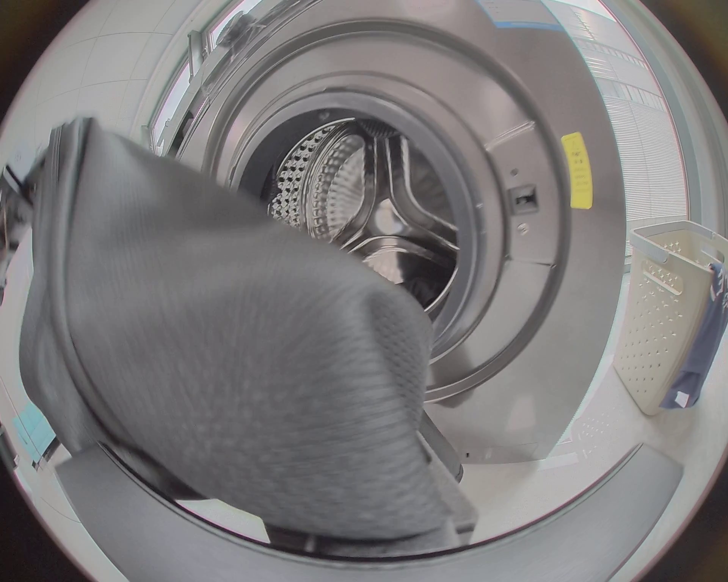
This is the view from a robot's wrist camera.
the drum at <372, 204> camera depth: 422 millimeters
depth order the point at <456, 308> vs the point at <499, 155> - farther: the point at <456, 308>
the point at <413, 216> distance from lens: 408 millimeters
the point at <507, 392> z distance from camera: 183 millimeters
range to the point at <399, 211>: 412 millimeters
